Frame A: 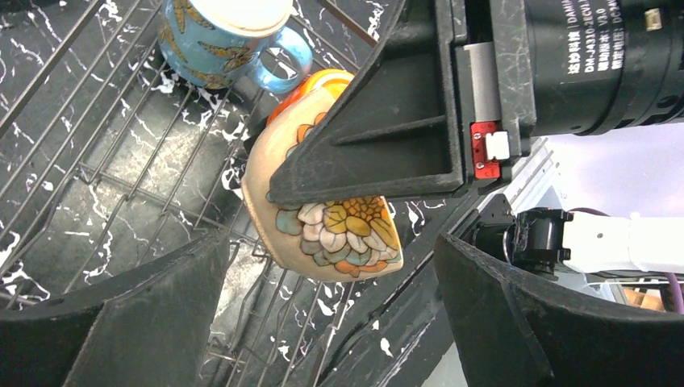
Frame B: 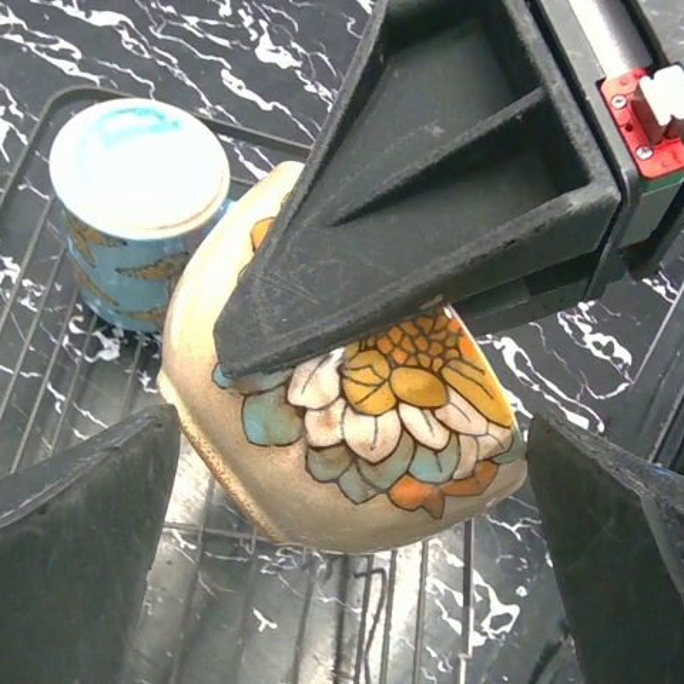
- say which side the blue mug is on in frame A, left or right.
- left
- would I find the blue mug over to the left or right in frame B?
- left
